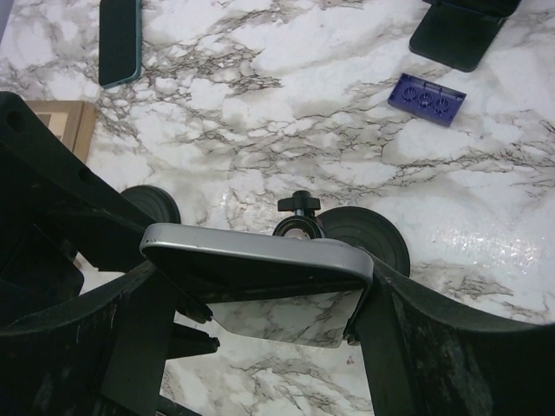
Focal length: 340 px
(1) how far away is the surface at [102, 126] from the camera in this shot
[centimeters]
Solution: Approx. 48 cm.
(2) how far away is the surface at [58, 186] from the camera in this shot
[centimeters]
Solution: Approx. 13 cm.
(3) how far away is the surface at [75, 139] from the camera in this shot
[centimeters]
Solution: Approx. 46 cm.
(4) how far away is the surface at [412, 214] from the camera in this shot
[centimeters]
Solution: Approx. 32 cm.
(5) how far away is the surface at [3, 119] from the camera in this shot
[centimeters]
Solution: Approx. 12 cm.
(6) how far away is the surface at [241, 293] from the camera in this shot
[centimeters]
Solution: Approx. 13 cm.
